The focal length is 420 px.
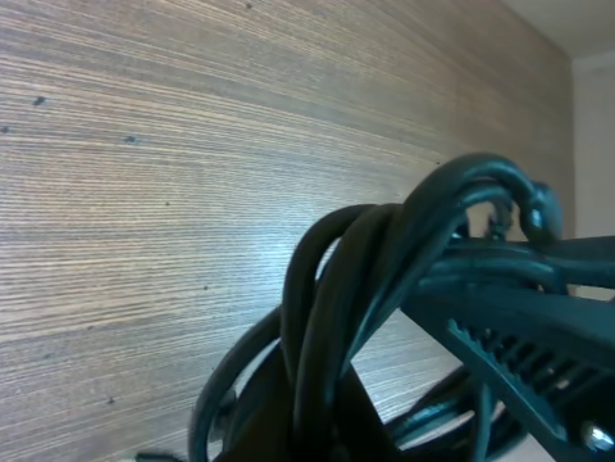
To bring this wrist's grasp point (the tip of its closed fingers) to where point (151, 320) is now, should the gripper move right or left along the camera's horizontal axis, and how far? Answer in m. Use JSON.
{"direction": "left", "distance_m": 0.102}

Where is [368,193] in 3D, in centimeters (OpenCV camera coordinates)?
(6.0, -3.7, 40.8)

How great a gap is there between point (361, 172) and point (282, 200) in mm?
100

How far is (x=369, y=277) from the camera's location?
0.09 meters

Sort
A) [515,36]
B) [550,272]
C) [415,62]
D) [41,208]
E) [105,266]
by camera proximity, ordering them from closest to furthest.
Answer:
[550,272], [41,208], [105,266], [415,62], [515,36]

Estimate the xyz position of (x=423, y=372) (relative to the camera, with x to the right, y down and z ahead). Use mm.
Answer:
(131, 160, 464)

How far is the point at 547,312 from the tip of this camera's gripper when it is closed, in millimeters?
59

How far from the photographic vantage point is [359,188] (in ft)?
1.31

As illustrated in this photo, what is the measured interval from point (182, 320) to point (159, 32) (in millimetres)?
193

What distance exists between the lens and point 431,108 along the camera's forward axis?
18.85 inches

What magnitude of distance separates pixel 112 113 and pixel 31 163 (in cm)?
5.5

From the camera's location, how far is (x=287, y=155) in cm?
34.4

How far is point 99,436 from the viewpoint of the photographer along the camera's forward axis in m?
0.25

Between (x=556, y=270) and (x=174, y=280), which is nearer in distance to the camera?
(x=556, y=270)

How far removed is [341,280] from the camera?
3.34 inches

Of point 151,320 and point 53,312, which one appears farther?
point 151,320

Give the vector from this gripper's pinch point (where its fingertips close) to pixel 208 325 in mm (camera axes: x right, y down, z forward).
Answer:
(-72, 33, 202)

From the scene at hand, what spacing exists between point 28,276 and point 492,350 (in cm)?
23.4

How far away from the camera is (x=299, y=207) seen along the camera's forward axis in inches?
13.84

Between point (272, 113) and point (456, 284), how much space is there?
26.0 centimetres

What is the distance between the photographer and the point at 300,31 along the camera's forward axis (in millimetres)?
355

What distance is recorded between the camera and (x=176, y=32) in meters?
0.28

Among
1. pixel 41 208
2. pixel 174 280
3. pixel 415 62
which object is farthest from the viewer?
pixel 415 62

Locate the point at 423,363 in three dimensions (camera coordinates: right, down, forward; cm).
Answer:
(13.1, 15.0, 46.4)

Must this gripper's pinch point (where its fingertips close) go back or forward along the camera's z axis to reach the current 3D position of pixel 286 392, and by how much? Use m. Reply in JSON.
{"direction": "back", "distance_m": 0.019}

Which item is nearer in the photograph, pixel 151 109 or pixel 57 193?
pixel 57 193

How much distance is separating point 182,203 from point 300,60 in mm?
164
